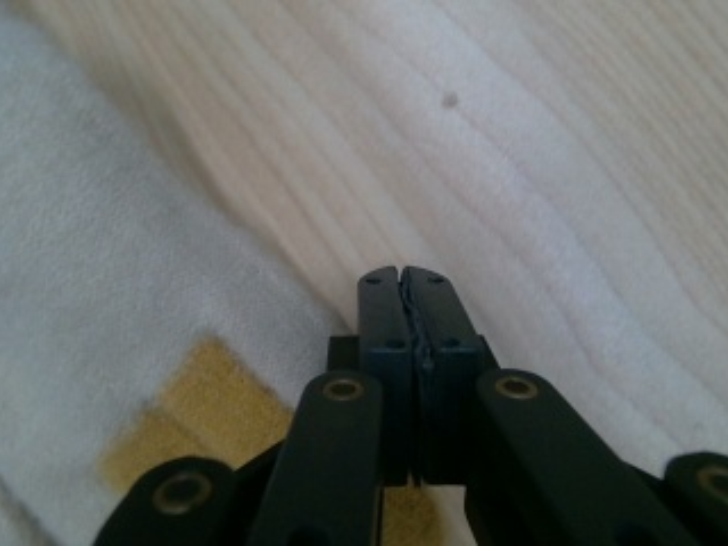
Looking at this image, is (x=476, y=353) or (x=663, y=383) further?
(x=663, y=383)

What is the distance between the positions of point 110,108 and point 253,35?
3.9 cm

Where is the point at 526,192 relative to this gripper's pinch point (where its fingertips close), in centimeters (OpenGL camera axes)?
(3.0, 2.5, -0.3)

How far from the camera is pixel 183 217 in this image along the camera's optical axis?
0.372ft

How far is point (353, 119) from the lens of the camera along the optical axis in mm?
118

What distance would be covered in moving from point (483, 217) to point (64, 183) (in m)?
0.093

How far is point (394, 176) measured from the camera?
0.116m

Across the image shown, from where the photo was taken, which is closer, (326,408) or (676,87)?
(326,408)

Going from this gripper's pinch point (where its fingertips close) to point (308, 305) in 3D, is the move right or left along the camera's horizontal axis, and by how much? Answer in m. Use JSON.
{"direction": "left", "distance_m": 0.020}

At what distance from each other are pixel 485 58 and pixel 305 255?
2.56 inches

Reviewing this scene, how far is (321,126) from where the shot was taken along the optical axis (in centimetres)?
11.8

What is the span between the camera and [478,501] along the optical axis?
72 mm

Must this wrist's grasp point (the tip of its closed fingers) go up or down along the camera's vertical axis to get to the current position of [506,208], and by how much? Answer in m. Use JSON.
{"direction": "up", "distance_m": 0.021}

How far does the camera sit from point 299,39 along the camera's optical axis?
0.122m

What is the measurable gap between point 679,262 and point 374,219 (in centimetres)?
7.0

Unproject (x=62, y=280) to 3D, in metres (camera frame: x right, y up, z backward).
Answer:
(-0.066, -0.002, -0.107)

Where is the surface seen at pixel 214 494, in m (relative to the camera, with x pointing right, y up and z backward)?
(-0.017, -0.025, -0.054)

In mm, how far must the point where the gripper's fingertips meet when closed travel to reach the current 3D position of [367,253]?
13

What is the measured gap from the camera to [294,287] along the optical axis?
113 mm

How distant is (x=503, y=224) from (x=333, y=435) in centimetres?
7.2

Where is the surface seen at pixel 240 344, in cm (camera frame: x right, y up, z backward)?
(-2.8, -1.6, -11.0)

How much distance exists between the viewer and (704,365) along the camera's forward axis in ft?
0.359

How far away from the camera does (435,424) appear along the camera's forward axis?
76mm

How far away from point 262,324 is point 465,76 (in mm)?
76

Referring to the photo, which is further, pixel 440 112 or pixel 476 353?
pixel 440 112
